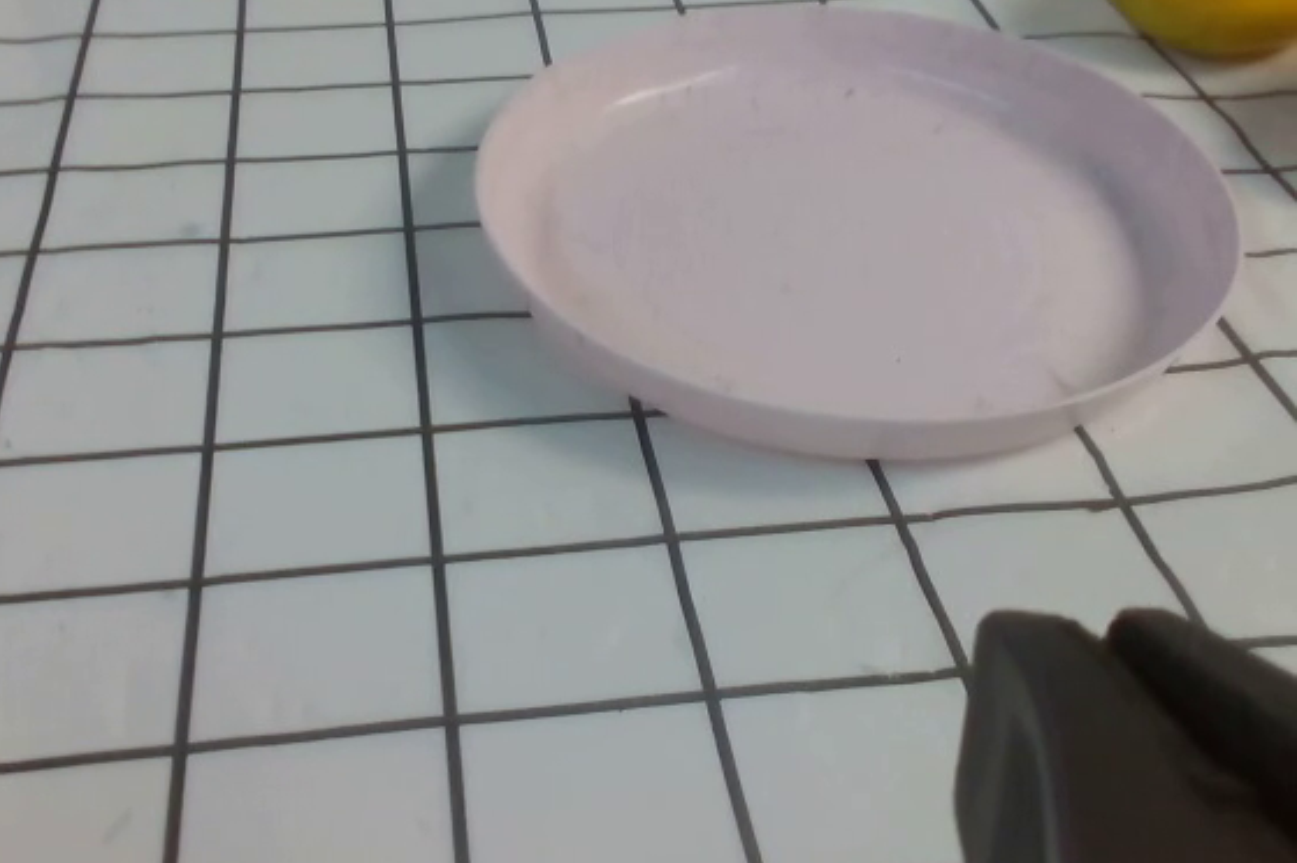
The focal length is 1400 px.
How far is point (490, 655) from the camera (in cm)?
26.3
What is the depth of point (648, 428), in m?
0.31
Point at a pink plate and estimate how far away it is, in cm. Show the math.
Pixel: (857, 230)
Edges: (477, 196), (1236, 274)
Apparent span = √((1236 − 477)² + (274 − 196)²) = 763 px
True span ≈ 17.5 cm
Depth = focal length × true span ÷ apparent span = 1400 × 17.5 ÷ 763 = 32.1 cm
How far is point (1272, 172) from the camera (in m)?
0.37
